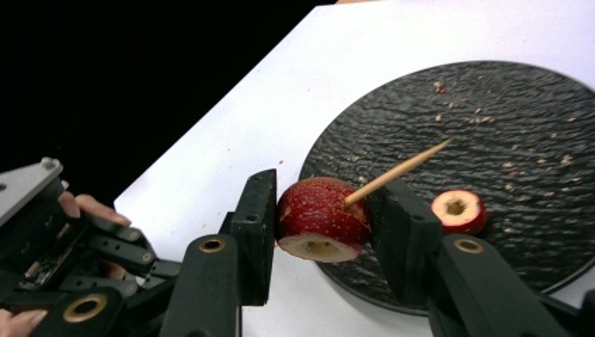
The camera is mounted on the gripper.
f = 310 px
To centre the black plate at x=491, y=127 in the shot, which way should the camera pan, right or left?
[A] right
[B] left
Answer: [A] right
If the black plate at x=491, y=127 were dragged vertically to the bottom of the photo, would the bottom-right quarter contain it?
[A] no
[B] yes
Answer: [B] yes
